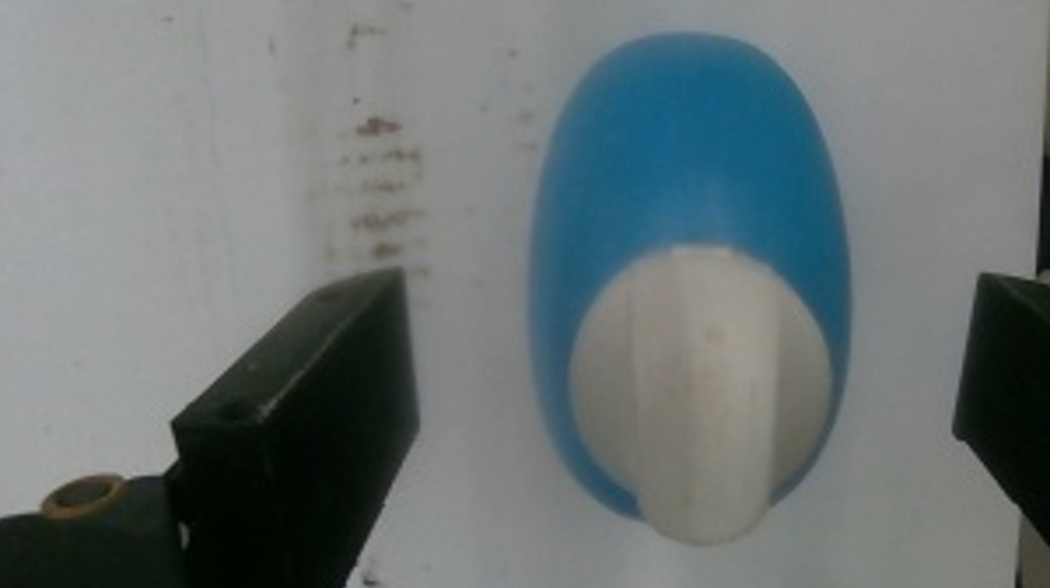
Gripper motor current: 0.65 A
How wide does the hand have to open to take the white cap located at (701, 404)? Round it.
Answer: About 3 centimetres.
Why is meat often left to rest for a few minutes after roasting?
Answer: Resting helps the meat keep its juices when it is cut.
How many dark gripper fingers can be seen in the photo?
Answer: Two gripper fingers can be seen.
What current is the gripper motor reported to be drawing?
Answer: 0.65 A
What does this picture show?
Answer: A white knob on a blue oval base is fixed to a pale, stained surface, with a black gripper open around it.
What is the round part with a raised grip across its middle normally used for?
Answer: It is normally turned by hand to operate or adjust something.
